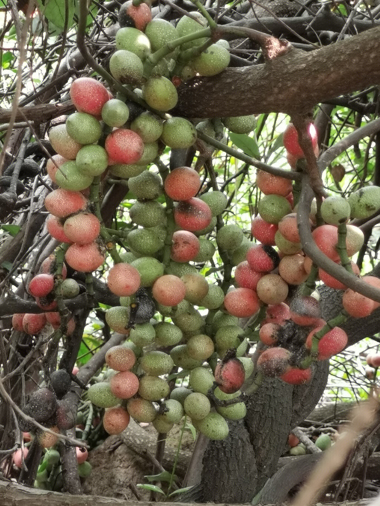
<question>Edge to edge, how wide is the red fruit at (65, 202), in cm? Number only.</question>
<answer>1.6</answer>
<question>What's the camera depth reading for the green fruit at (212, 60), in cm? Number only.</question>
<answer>46.1</answer>
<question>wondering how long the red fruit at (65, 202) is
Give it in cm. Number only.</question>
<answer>2.3</answer>
